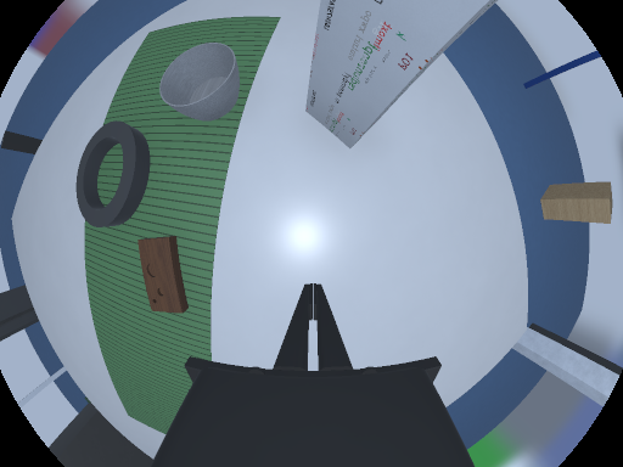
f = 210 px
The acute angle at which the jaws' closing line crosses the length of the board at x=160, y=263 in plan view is 86°.
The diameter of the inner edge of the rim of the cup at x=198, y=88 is 6.4 cm.
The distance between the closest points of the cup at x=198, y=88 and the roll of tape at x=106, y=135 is 5.1 cm.
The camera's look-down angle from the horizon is 83°.
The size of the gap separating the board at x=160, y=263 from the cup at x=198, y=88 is 10.5 cm.
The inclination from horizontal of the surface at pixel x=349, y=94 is 90°.
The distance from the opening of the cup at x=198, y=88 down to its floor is 4.5 cm.
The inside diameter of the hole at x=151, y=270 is 1.4 cm.
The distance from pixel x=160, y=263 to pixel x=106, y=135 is 15.3 cm.
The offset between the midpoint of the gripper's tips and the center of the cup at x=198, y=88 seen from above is 18.7 cm.
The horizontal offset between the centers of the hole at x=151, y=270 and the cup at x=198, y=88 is 17.2 cm.
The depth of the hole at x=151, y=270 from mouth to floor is 0.3 cm.
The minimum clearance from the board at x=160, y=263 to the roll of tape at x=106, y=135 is 3.0 cm.
